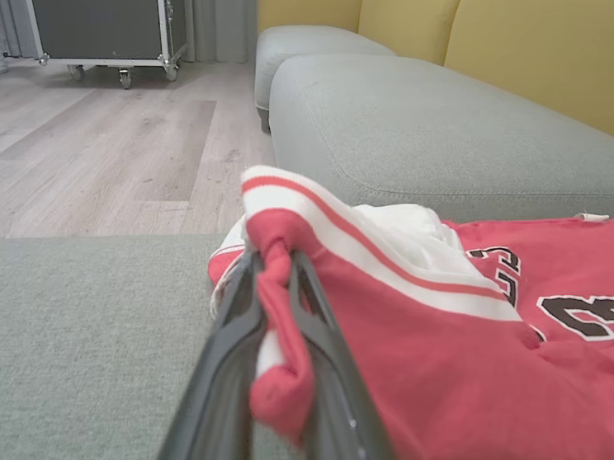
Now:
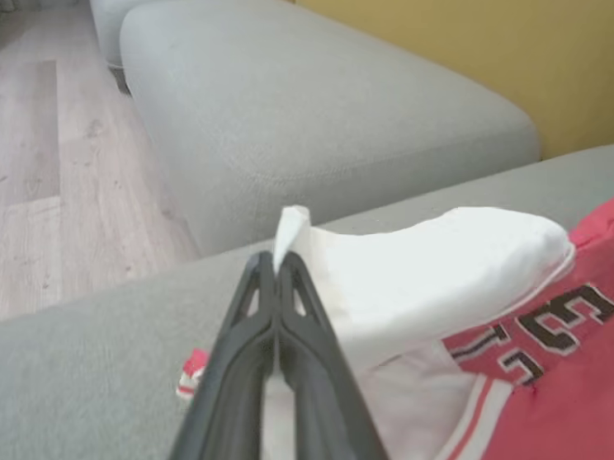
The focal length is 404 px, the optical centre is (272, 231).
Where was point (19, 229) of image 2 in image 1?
[148, 220]
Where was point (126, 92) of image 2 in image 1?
[267, 131]
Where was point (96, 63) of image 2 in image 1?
[248, 106]
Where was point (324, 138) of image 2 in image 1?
[441, 163]
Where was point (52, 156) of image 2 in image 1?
[192, 170]
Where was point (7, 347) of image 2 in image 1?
[104, 244]
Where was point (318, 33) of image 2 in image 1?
[458, 86]
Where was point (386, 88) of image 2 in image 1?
[521, 132]
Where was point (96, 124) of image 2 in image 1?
[235, 152]
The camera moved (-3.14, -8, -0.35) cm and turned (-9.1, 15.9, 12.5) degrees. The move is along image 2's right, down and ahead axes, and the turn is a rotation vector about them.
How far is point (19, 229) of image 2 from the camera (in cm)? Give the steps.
Match in image 1: (148, 220)
Lens distortion: small
With the camera's turn undone = (148, 220) rotated by (9.1, -15.9, -12.5) degrees = (1, 194)
Shift in y = 194 - 229 = -35 px
Pixels from centre = 194 - 231 = -37 px
Depth = (focal length * move down - pixels from centre * move ahead) / shift = (404 * (-8) - (-37) * (-0.35)) / (-35) = (-3232 - 12.95) / (-35) = -3244.95 / (-35) = 92.7 cm
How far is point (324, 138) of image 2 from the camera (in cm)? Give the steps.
Match in image 1: (441, 163)
Lens distortion: small
With the camera's turn undone = (441, 163) rotated by (9.1, -15.9, -12.5) degrees = (301, 79)
Shift in y = 79 - 138 = -59 px
Pixels from centre = 79 - 231 = -152 px
Depth = (focal length * move down - pixels from centre * move ahead) / shift = (404 * (-8) - (-152) * (-0.35)) / (-59) = (-3232 - 53.2) / (-59) = -3285.2 / (-59) = 55.7 cm
